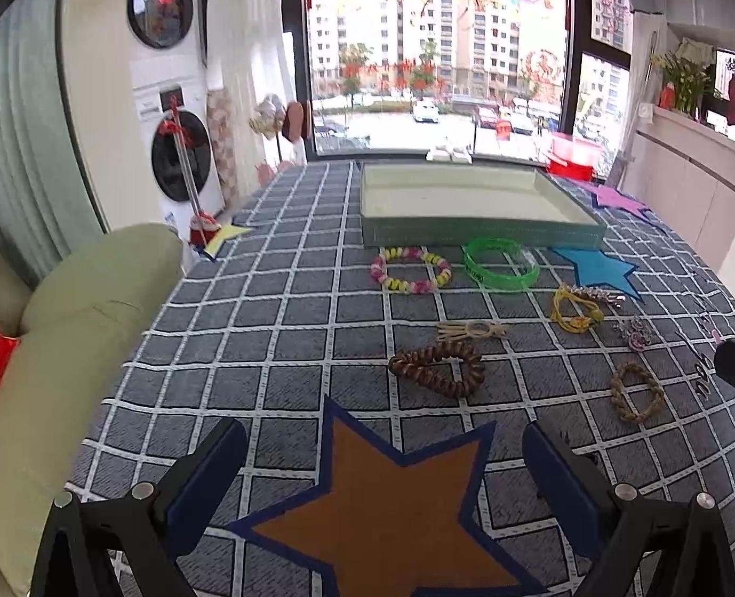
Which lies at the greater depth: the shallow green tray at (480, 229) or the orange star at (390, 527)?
The shallow green tray is more distant.
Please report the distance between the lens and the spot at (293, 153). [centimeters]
Roughly 190.0 centimeters.
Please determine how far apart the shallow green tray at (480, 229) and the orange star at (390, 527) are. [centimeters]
roughly 27.9 centimeters
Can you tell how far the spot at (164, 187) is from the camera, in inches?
49.9 inches from the camera.
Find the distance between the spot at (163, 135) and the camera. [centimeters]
The camera is 118.1 centimeters from the spot at (163, 135).
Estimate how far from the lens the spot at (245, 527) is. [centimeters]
It's roughly 13.1 centimeters from the lens.
